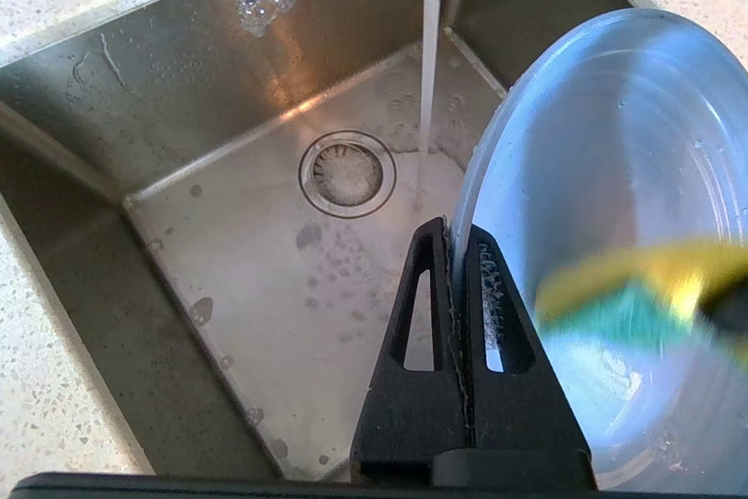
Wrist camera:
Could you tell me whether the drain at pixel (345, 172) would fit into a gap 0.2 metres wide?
yes
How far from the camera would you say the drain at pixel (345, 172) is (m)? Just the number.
0.546
